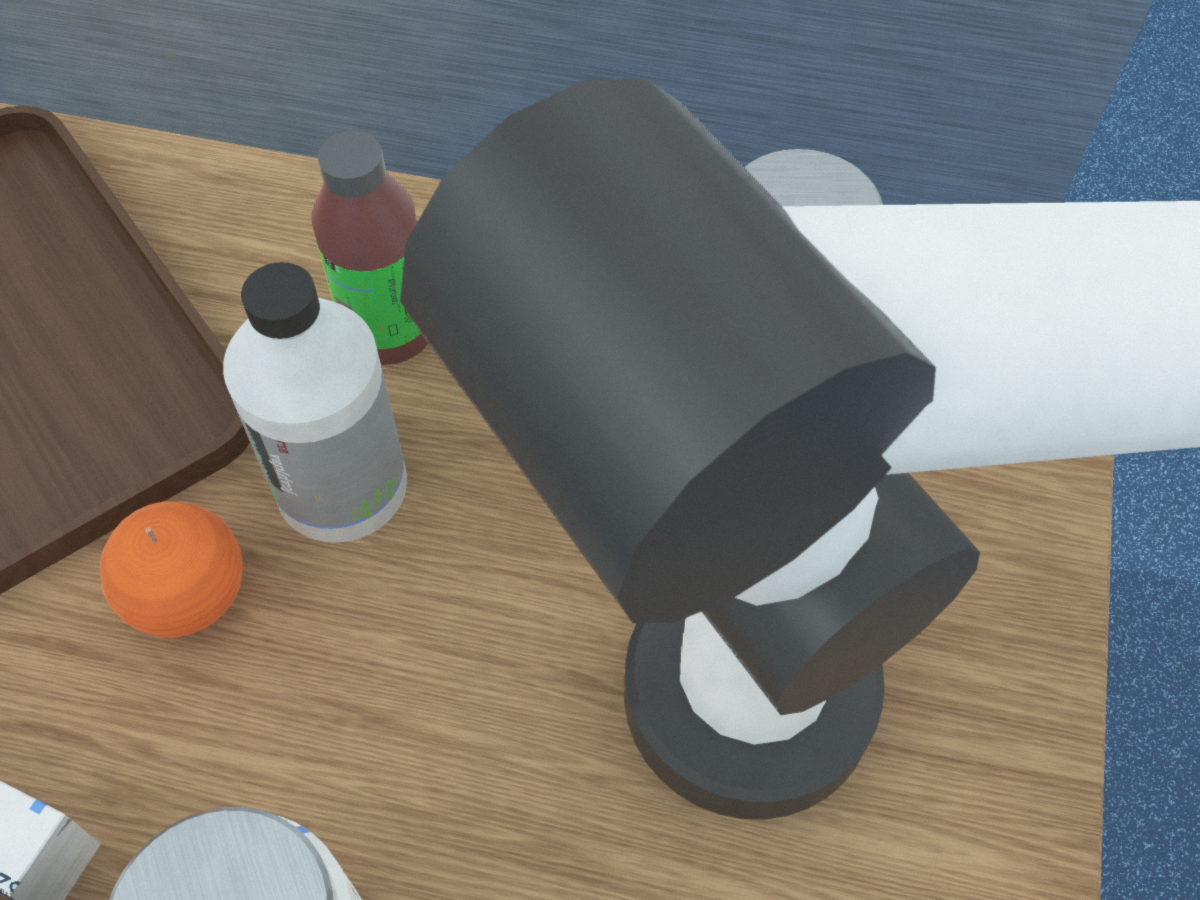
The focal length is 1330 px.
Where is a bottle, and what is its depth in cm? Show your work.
Position in the image: (315, 407)
Endpoints: (245, 429), (382, 372)
Size in pixels = √((382 − 245)² + (429 − 372)²) = 148 px
Real size ≈ 6.5 cm
Depth = focal length × real size ÷ size in pixels = 1330 × 6.5 ÷ 148 = 58.4 cm
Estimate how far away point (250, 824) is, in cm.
47.2
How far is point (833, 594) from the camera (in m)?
0.426
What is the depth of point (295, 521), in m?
0.659
